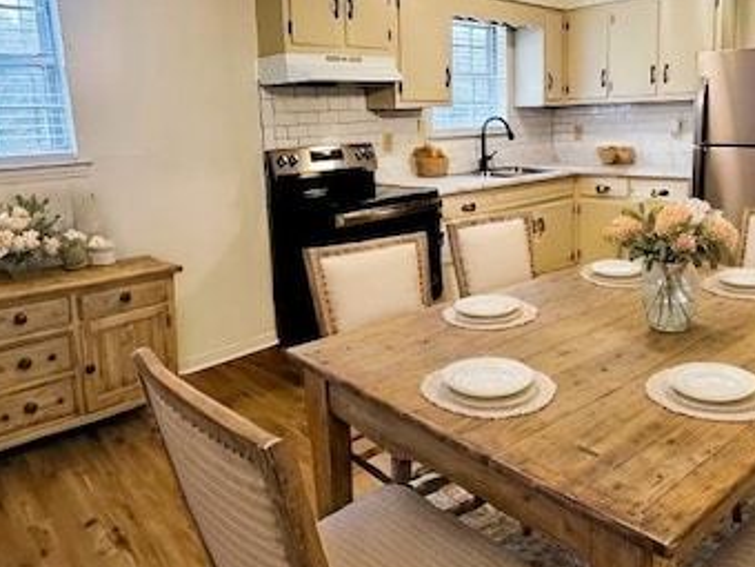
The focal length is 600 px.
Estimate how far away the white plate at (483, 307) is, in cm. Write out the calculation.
Opposite edges: (453, 307), (522, 305)
Physical span ≈ 20.5 cm
Apparent span = √((522 − 453)² + (307 − 305)²) = 69 px
Depth = focal length × physical span ÷ apparent span = 600 × 20.5 ÷ 69 = 178.3 cm
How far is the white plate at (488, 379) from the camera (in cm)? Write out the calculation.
Opposite edges: (441, 379), (535, 379)
Physical span ≈ 20.7 cm
Apparent span = 535 − 441 = 94 px
Depth = focal length × physical span ÷ apparent span = 600 × 20.7 ÷ 94 = 132.1 cm
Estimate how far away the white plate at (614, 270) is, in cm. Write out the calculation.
Opposite edges: (587, 270), (642, 270)
Physical span ≈ 19.6 cm
Apparent span = 642 − 587 = 55 px
Depth = focal length × physical span ÷ apparent span = 600 × 19.6 ÷ 55 = 213.8 cm
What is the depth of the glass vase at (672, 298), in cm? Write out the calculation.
Opposite edges: (669, 263), (669, 333)
Physical span ≈ 19.2 cm
Apparent span = 333 − 263 = 70 px
Depth = focal length × physical span ÷ apparent span = 600 × 19.2 ÷ 70 = 164.6 cm
